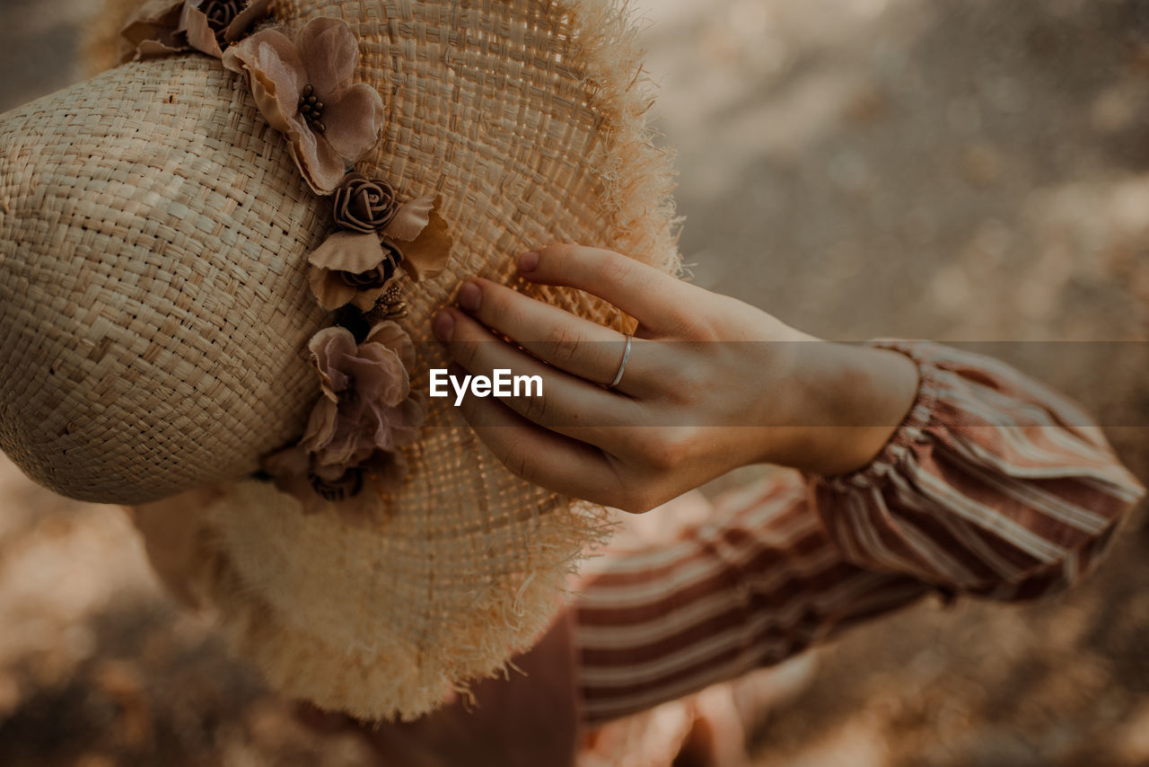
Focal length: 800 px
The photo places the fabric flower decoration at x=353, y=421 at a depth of 0.279 metres.
